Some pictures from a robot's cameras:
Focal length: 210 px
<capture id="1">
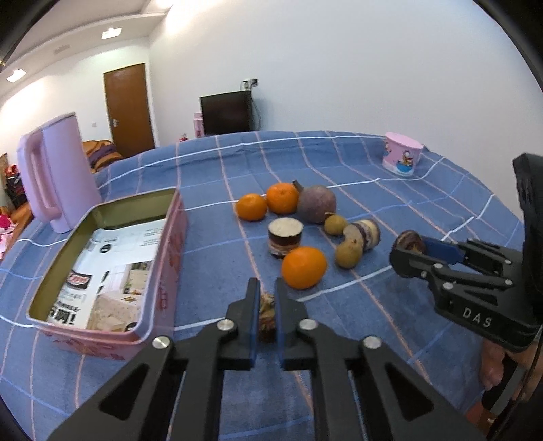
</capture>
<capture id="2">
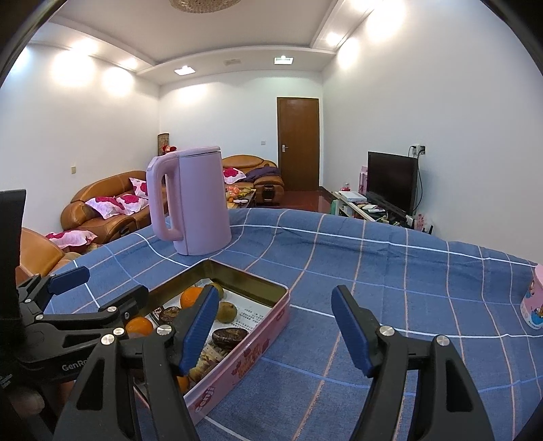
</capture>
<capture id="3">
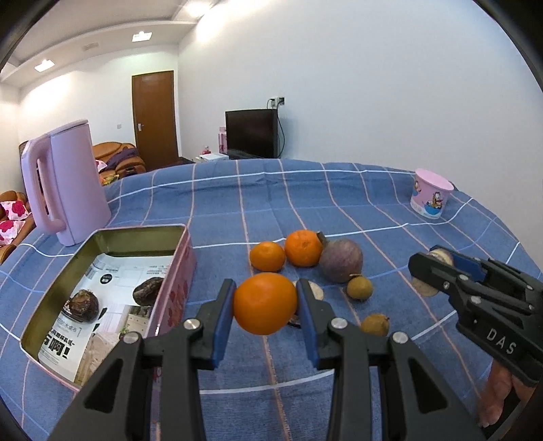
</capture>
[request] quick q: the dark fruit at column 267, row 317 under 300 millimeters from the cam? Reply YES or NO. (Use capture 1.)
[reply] YES.
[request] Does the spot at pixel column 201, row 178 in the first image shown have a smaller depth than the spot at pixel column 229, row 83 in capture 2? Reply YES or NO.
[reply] YES.
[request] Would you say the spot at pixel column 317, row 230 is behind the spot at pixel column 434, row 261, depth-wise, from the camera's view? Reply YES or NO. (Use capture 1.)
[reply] YES.
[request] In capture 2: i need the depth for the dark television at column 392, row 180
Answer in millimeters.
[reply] 1523
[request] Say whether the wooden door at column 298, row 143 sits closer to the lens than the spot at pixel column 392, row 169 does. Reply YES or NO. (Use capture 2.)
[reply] NO.
